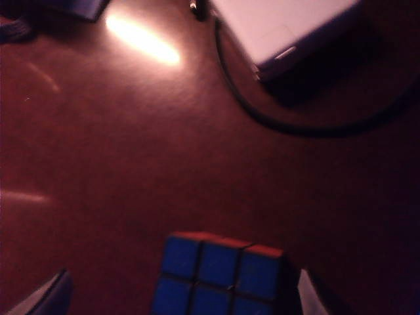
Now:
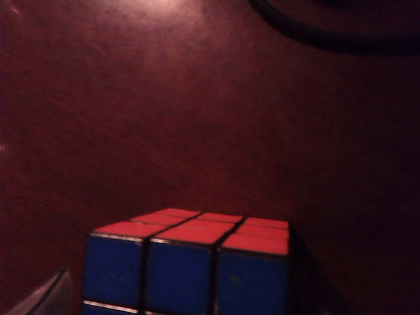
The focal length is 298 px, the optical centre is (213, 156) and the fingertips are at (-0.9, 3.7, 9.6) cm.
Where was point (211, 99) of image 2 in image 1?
[214, 163]
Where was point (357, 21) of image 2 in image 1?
[303, 116]
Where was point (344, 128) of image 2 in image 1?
[299, 183]
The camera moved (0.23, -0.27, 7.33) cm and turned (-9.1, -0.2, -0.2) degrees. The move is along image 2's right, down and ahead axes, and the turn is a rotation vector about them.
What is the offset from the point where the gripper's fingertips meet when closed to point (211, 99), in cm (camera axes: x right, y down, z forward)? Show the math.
In image 1: (214, 163)
Lens distortion: small, but the point shifts too little to triangulate reliably
Depth by eye: about 13.9 cm
Right of the camera = (x - centre x) * depth / focal length = (211 - 213) * 13.9 / 298 = -0.1 cm
Down from the camera = (y - centre y) * depth / focal length = (99 - 156) * 13.9 / 298 = -2.7 cm
From the fingertips = (right, down, depth) - fingertips = (-0.1, -2.7, 13.9) - (-0.9, 3.7, 9.6) = (0.8, -6.4, 4.3) cm
Would the fingertips close on that exact spot? no
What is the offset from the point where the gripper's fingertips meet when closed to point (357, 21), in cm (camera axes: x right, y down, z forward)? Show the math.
In image 1: (303, 116)
Lens distortion: small
With the camera's turn undone = (303, 116) rotated by (9.1, 0.2, 0.2) degrees = (308, 67)
Disparity in x = 308 - 357 = -49 px
Pixels from centre = 308 - 213 = 95 px
Depth = (focal length * move right - pixels from centre * move ahead) / disparity = (298 * 0.23 - 95 * 7.33) / (-49) = (68.54 - 696.35) / (-49) = -627.81 / (-49) = 12.8 cm
Right of the camera = (x - centre x) * depth / focal length = (357 - 213) * 12.8 / 298 = 6.2 cm
Down from the camera = (y - centre y) * depth / focal length = (21 - 156) * 12.8 / 298 = -5.8 cm
From the fingertips = (right, down, depth) - fingertips = (6.2, -5.8, 12.8) - (-0.9, 3.7, 9.6) = (7.1, -9.5, 3.2) cm
Would the fingertips close on that exact spot? no
